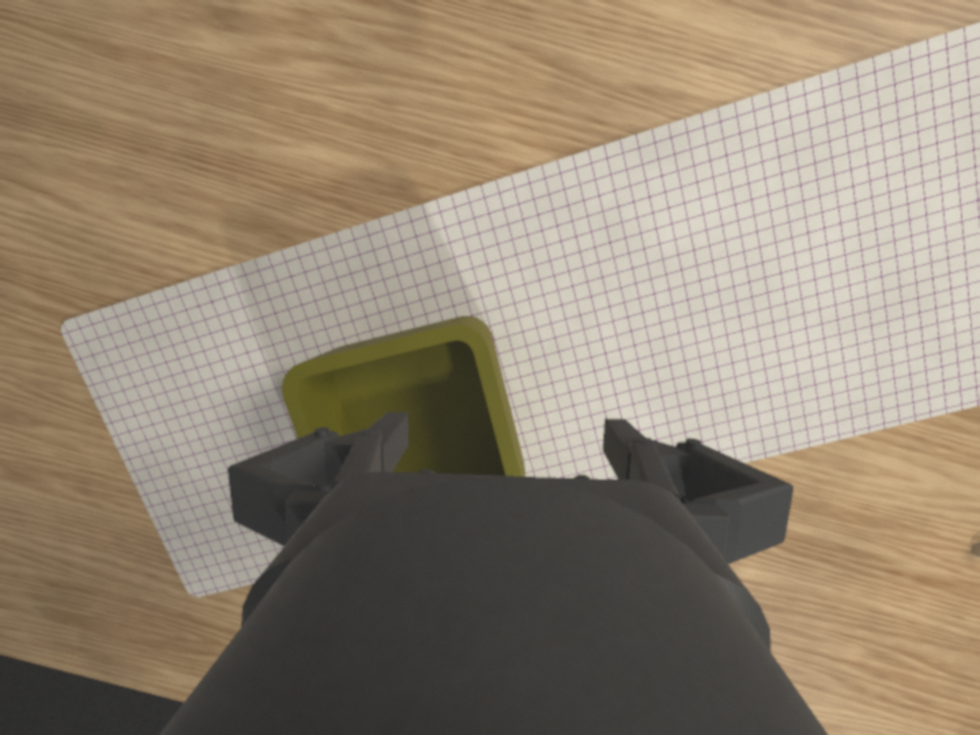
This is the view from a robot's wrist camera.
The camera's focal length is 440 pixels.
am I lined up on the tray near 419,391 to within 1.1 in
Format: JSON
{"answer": false}
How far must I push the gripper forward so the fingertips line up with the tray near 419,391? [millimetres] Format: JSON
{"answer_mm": 102}
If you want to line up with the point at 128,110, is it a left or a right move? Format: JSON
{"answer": "left"}
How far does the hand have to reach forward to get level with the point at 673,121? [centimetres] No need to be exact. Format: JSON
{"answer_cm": 11}
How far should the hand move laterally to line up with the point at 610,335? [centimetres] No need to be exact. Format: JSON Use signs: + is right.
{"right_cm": 6}
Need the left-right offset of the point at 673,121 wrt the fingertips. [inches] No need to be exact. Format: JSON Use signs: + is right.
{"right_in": 4}
